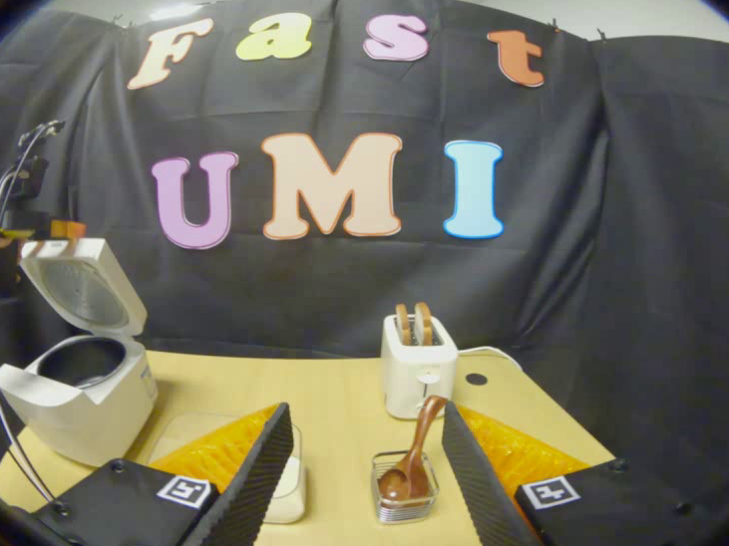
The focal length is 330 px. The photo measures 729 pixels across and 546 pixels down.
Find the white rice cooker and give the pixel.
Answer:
(82, 399)

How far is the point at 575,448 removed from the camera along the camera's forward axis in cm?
40.3

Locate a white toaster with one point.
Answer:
[419,363]

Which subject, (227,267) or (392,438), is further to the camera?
(227,267)

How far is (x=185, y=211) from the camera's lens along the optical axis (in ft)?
2.572

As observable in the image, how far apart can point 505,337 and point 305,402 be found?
620 millimetres

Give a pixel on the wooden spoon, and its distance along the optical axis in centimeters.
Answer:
(416, 457), 33.3 centimeters

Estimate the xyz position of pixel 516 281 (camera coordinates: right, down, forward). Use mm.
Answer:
(437, 25, 846)

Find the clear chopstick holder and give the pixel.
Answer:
(403, 508)

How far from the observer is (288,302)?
0.869 meters

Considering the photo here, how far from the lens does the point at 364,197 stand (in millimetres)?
819

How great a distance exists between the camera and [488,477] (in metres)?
0.075

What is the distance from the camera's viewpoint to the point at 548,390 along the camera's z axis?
90.2 cm

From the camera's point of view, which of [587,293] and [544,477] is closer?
[544,477]

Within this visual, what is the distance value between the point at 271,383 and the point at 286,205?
1.652 ft

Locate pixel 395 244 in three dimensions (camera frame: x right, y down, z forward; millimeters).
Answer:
(83, -87, 850)

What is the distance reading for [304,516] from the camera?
1.004 ft

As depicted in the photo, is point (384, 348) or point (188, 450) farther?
point (384, 348)

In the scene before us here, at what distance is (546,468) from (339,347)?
0.865 meters

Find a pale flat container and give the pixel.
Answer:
(284, 482)

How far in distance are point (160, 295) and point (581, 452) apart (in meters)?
1.149

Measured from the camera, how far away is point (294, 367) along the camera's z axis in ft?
2.441
